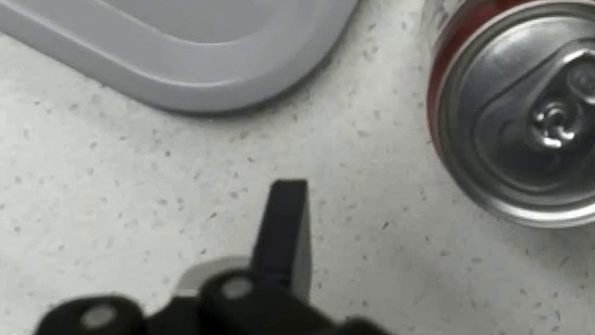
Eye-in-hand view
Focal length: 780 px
How far away does the tray seen at (x=184, y=57) sit from the point where this was shot? Reply in plain English.
Answer:
It's 276 millimetres away.
how far is it the tray seen at (x=184, y=57) to the spot at (x=371, y=180)
Reply in plain English.
Answer:
It's about 81 millimetres.
From where this photo was taken, how far away is the spot at (x=173, y=248)? Reply in plain English.
Answer:
It's roughly 313 millimetres from the lens.
